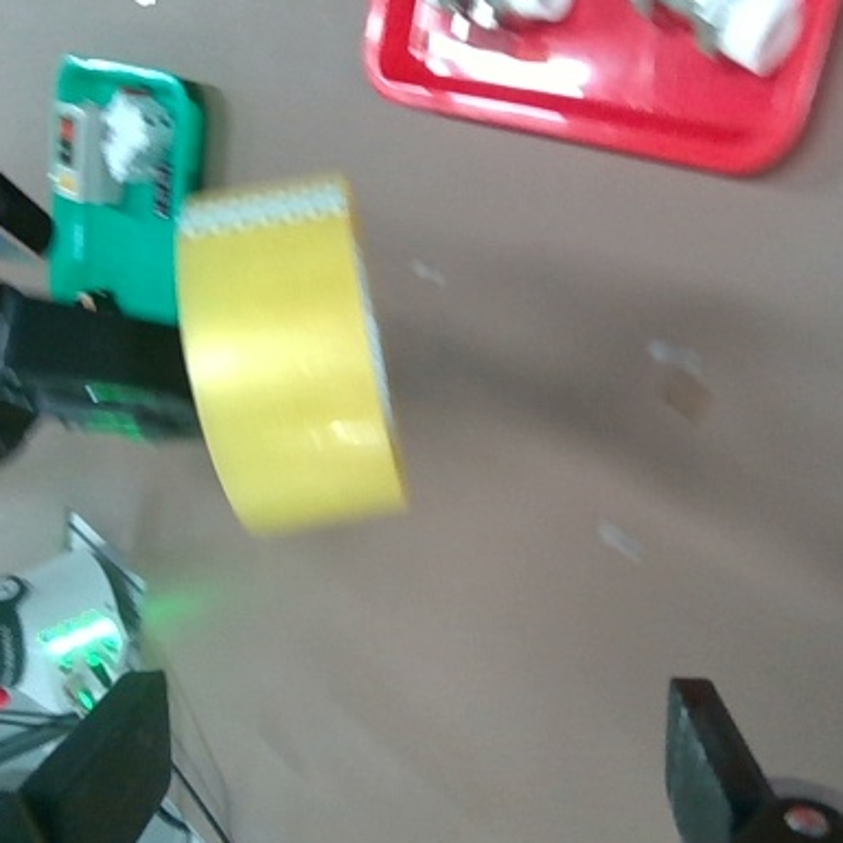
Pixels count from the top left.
1. Suppose two copies of the tape seen at x=281, y=338 slid sideways at the same speed in opposite directions. Which way, left or right, is the one that exits the photo last going?
right
2. Which side of the frame, left or right, holds the red tray seen at x=605, y=77?
right
3. Should the camera pan left to bring the tape seen at x=281, y=338 to the centre of the shot?
yes
